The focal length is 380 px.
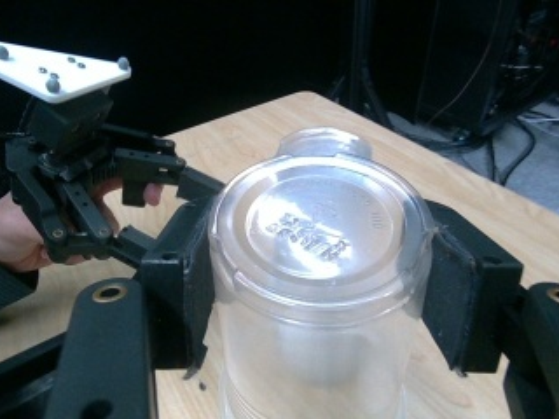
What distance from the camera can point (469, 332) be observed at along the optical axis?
0.075 metres

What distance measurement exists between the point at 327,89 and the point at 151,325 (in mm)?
1611

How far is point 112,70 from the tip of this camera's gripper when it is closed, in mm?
175

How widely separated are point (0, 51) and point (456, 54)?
1.591 metres

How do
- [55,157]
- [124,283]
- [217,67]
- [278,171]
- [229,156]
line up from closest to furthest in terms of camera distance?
1. [124,283]
2. [278,171]
3. [55,157]
4. [229,156]
5. [217,67]

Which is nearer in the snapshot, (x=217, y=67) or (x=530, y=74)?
(x=217, y=67)

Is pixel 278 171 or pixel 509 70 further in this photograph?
pixel 509 70

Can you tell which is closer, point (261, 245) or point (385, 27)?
point (261, 245)

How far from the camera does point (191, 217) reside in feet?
0.295

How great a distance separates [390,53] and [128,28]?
1.051m

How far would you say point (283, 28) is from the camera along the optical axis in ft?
4.227

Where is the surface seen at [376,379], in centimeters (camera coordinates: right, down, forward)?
(2.2, 4.0, 8.8)

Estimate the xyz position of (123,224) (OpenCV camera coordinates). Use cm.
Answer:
(-18.2, 1.7, 43.8)

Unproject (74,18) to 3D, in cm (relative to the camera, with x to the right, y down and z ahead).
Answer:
(-50.0, -46.6, 91.0)

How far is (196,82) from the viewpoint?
118.4 centimetres

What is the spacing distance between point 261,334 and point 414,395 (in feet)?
0.810

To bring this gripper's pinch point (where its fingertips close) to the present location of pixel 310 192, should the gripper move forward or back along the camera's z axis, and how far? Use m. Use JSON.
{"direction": "back", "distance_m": 0.020}

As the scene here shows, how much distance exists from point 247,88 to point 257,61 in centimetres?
9.3

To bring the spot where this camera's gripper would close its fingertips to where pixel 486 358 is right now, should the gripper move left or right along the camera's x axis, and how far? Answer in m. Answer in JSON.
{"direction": "right", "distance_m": 0.035}

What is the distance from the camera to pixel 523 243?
387mm

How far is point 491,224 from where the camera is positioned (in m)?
0.412

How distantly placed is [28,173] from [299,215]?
0.654ft

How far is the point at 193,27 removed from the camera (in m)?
1.098

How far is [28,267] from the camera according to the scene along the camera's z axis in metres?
0.291

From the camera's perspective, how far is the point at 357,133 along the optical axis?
578 mm

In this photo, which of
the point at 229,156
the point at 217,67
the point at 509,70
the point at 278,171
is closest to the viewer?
the point at 278,171

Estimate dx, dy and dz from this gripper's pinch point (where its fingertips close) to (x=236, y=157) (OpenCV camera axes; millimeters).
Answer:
(-68, -80, 431)
